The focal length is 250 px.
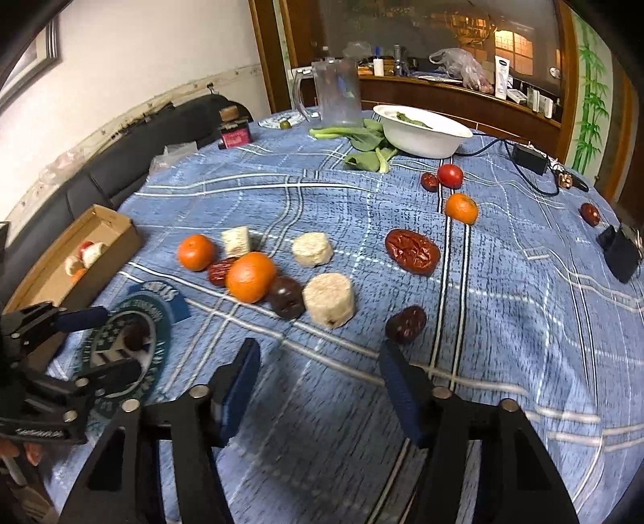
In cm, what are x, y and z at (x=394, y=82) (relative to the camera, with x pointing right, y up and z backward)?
(28.1, 71.8, -66.3)

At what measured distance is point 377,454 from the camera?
99mm

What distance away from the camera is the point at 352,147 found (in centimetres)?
34.3

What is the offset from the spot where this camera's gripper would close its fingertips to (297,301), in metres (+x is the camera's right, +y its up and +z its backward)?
(-0.014, 0.022, -0.021)

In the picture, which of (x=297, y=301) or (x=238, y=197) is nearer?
(x=297, y=301)

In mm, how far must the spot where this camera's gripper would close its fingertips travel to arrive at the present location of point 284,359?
28

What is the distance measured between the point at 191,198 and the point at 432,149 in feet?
1.113

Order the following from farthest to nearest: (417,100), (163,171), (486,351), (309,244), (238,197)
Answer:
(417,100) → (163,171) → (238,197) → (309,244) → (486,351)

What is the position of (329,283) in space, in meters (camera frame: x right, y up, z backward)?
(0.007, -0.003, -0.149)

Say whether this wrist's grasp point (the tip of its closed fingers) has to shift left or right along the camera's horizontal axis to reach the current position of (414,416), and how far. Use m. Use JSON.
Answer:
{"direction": "right", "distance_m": 0.031}

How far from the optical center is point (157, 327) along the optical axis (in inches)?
6.54

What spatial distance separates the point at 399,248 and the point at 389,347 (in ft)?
0.282

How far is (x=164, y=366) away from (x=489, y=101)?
3.210 feet

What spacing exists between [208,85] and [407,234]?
1383mm

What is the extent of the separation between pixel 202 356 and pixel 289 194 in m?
0.172

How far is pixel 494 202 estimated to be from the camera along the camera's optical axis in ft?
0.717

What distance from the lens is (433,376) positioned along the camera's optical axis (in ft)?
0.400

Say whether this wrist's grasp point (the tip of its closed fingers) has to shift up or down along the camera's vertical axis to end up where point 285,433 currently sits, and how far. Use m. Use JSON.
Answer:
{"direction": "down", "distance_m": 0.046}

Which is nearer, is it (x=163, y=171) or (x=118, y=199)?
(x=163, y=171)

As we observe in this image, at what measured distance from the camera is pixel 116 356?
0.490ft

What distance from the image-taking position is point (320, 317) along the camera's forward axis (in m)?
0.144

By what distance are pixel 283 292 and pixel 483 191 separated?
0.265 metres

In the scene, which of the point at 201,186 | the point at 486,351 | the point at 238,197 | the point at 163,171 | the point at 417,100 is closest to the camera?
the point at 486,351

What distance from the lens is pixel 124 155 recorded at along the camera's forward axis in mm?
759

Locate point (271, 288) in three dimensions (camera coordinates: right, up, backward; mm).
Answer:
(-30, -7, -153)

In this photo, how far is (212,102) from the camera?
96.4 cm
